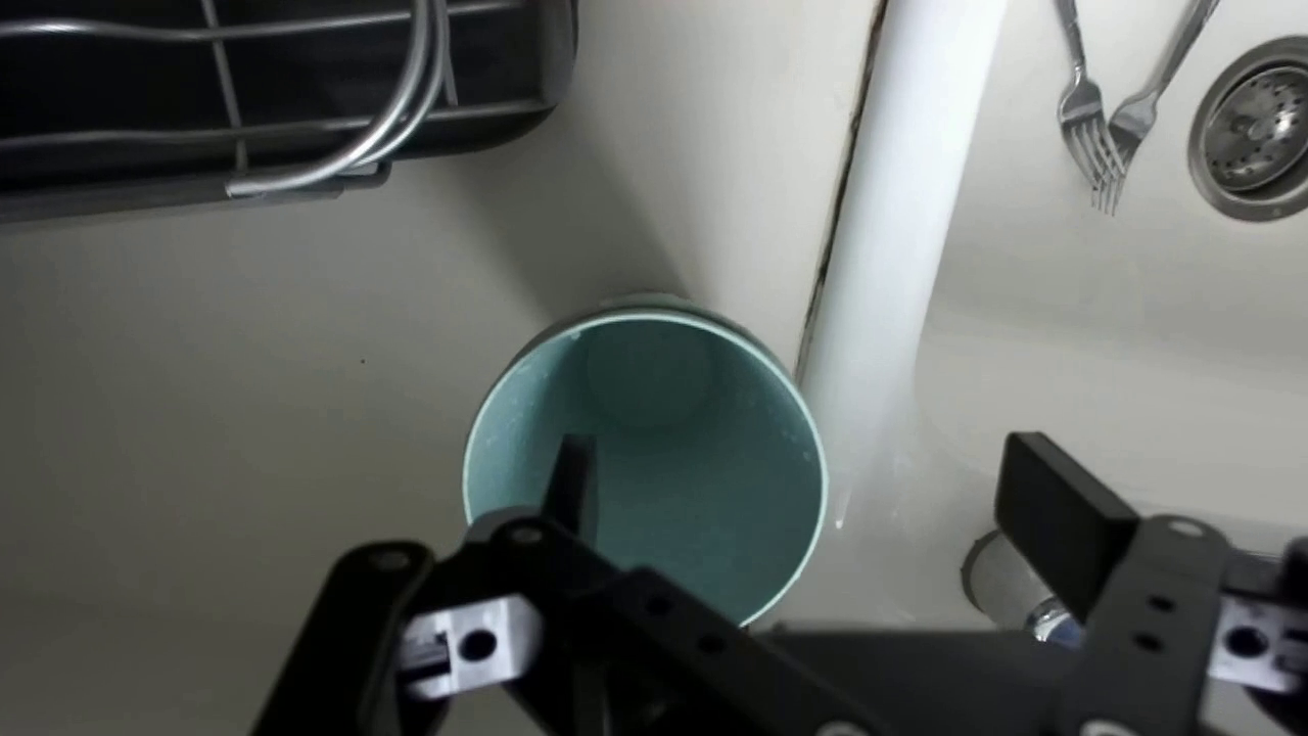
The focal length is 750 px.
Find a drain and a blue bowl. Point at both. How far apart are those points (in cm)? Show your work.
Drain: at (1251, 119), depth ≈ 48.3 cm
Blue bowl: at (647, 374), depth ≈ 30.9 cm
Gap across the image ≈ 42.0 cm
Depth gap = 48.3 − 30.9 = 17.4 cm
Distance = √(gap across the image² + depth gap²) = √(42.0² + 17.4²) = 45.5 cm
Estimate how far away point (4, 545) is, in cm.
33.4
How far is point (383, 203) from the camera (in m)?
0.298
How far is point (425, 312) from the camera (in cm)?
30.9
